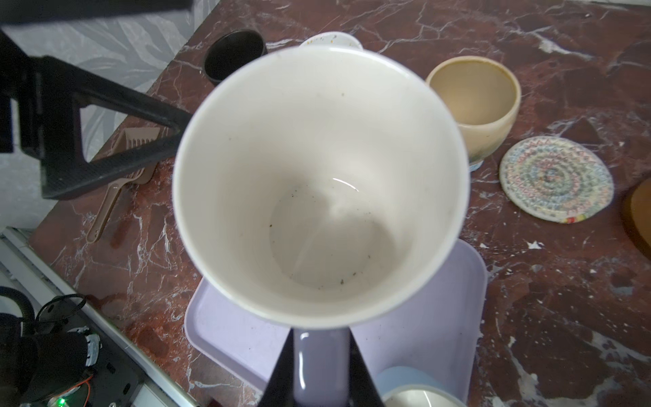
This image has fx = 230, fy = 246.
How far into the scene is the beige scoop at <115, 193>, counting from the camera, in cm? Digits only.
37.5

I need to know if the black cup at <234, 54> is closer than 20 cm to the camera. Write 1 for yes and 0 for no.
0

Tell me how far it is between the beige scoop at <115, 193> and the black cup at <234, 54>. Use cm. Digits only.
28.3

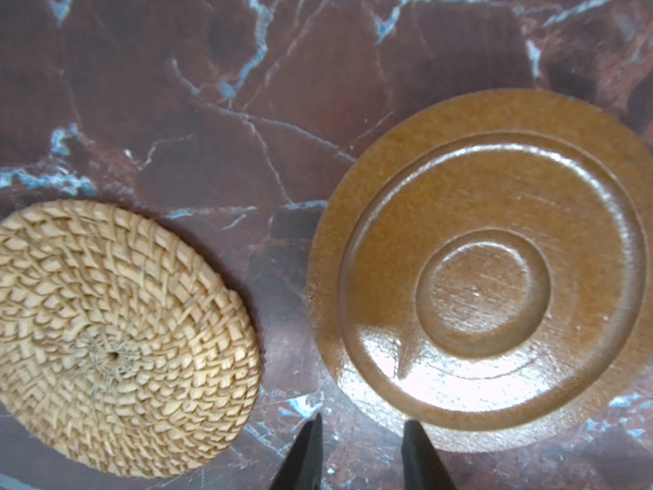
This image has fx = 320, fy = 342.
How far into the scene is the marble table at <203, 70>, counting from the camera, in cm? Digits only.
9.8

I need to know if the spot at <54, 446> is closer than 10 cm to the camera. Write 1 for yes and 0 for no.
0

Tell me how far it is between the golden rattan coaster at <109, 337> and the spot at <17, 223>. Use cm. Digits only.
4.4

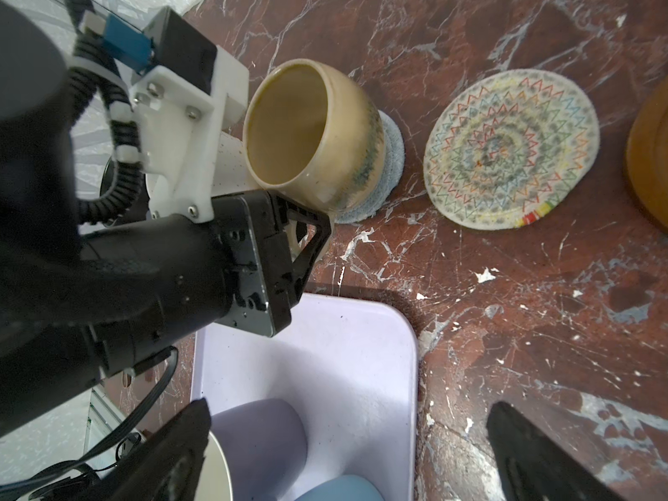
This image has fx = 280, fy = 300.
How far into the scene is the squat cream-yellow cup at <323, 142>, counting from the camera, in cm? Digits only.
17.6

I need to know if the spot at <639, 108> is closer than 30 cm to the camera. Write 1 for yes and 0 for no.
1

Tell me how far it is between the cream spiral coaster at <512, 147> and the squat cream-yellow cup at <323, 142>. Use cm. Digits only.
13.0

